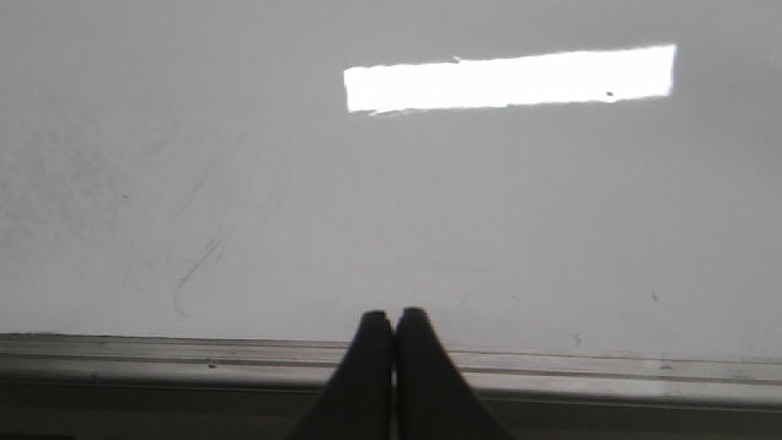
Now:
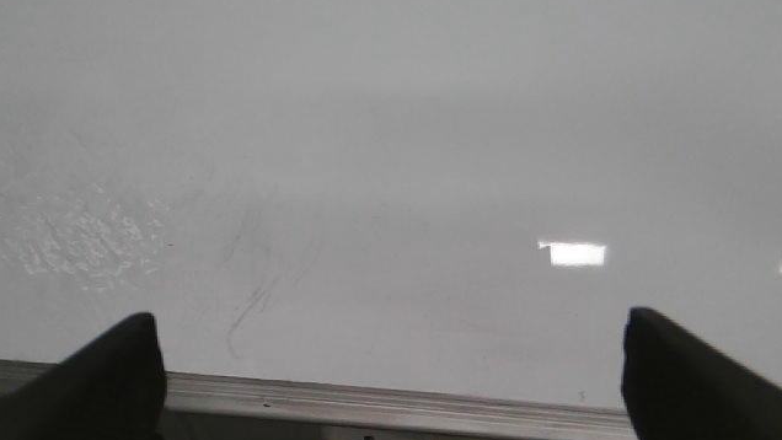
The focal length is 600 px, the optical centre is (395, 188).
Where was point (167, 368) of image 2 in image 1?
[101, 331]
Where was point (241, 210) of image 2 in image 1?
[204, 158]
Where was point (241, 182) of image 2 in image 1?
[207, 130]
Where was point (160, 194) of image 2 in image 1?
[121, 146]
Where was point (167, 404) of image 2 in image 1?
[95, 372]
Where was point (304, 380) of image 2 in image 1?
[258, 337]
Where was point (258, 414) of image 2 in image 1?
[201, 378]
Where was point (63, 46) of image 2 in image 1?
[47, 16]
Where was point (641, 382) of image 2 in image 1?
on the gripper
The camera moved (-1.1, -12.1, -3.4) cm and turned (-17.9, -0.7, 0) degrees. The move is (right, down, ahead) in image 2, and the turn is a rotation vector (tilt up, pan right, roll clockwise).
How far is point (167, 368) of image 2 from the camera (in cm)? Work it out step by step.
Same point in image 1: (101, 331)
Lens distortion: small
Without the rotation = (101, 331) rotated by (17.9, 0.7, 0) degrees = (117, 141)
Disparity in y = 141 - 368 = -227 px
Pixels from centre = 141 - 188 = -47 px
Depth = (focal length × move down - pixels from centre × move ahead) / disparity = (600 × (-12.1) - (-47) × (-3.4)) / (-227) = (-7260 - 159.8) / (-227) = -7419.8 / (-227) = 32.7 cm
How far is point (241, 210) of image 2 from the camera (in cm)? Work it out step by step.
Same point in image 1: (204, 158)
Lens distortion: small
Without the rotation = (204, 158) rotated by (17.9, 0.7, 0) degrees = (199, -39)
Disparity in y = -39 - 210 = -249 px
Pixels from centre = -39 - 188 = -227 px
Depth = (focal length × move down - pixels from centre × move ahead) / disparity = (600 × (-12.1) - (-227) × (-3.4)) / (-249) = (-7260 - 771.8) / (-249) = -8031.8 / (-249) = 32.3 cm
